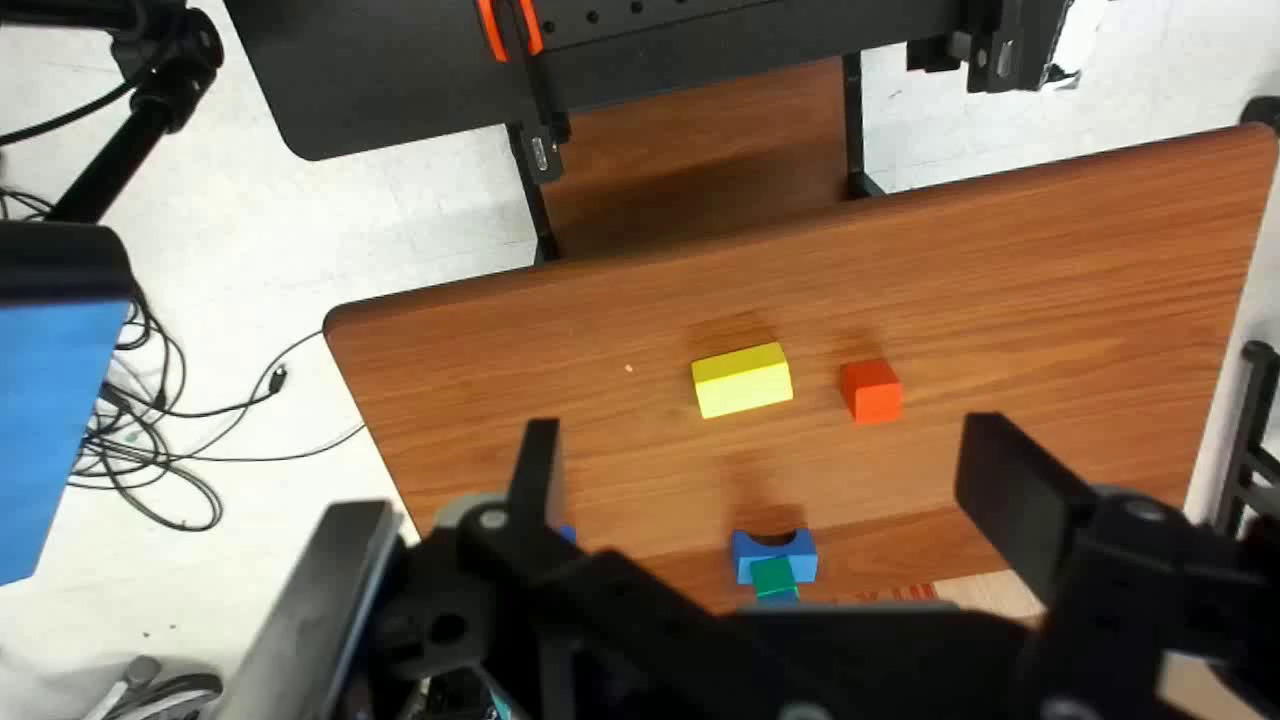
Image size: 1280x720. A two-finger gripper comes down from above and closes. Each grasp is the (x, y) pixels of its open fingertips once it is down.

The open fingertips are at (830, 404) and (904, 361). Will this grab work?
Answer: Yes

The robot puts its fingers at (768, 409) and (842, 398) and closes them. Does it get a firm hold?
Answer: No

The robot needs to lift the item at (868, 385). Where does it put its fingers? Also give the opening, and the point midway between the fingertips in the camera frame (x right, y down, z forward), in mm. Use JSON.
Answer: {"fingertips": [[829, 390], [905, 377]], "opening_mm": 52, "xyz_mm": [155, 15, 502]}

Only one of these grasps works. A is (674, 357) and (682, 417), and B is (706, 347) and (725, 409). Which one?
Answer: B

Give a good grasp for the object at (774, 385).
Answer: [[684, 387], [795, 362]]

